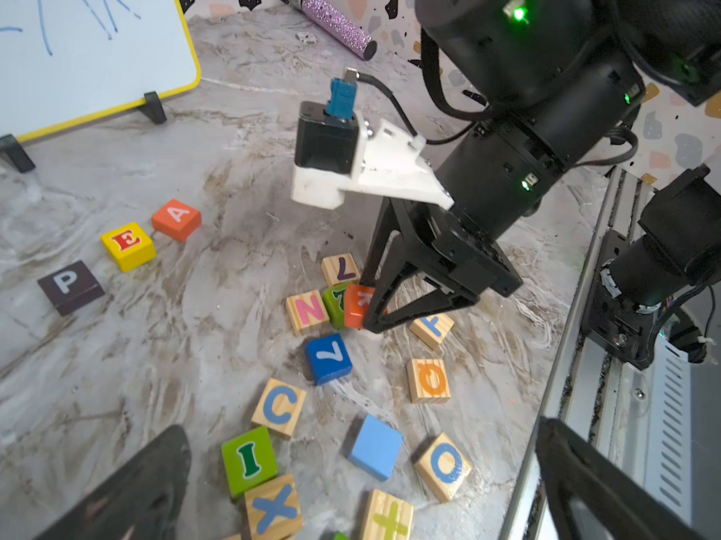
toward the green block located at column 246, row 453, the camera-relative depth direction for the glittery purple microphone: closer
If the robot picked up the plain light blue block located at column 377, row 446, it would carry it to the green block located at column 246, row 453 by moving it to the left in the frame.
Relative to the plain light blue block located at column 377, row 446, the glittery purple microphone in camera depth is farther.
